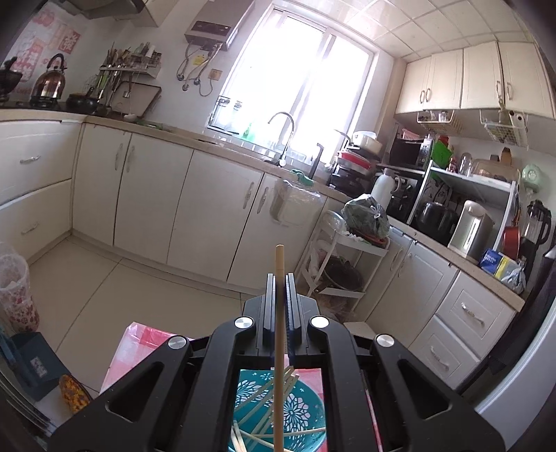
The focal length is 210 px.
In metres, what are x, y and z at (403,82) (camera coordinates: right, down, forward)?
(1.187, -1.347, 1.403)

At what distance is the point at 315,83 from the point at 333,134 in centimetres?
47.1

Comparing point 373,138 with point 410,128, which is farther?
point 410,128

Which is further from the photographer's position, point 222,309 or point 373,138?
point 373,138

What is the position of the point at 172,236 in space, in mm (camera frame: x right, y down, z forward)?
(-567, 54, 1071)

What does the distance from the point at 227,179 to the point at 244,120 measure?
72.3cm

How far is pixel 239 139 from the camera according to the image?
149.0 cm

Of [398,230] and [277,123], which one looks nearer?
[398,230]

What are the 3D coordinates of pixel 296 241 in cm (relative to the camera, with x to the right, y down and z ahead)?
(11.2, 8.7, 120.1)

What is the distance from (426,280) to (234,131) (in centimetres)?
155.6

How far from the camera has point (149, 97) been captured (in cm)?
114.7

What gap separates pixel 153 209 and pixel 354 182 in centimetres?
133.4

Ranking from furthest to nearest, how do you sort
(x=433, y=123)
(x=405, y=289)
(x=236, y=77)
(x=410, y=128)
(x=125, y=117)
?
(x=410, y=128) → (x=236, y=77) → (x=433, y=123) → (x=125, y=117) → (x=405, y=289)

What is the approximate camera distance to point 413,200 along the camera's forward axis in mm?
1169

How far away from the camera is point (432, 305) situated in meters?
0.708

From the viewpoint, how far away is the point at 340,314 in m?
1.152

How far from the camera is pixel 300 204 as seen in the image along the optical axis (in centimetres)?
99.6

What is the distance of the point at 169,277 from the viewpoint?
1.135 m

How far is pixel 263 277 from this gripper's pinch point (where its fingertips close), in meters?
1.161

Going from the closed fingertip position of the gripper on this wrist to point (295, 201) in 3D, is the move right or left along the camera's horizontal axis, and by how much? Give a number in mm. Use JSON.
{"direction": "right", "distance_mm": 89}

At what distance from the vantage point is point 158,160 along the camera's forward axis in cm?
92.1

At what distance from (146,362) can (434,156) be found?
161.7cm

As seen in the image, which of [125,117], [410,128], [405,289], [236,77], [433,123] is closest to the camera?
[405,289]

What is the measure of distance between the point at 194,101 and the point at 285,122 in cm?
72.3

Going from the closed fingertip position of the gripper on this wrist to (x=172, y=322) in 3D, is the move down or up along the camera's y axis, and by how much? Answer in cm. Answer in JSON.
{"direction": "down", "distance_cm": 42.3}

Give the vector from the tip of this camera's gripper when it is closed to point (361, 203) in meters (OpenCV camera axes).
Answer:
(0.412, -0.147, 0.845)

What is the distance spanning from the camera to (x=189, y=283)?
3.878ft
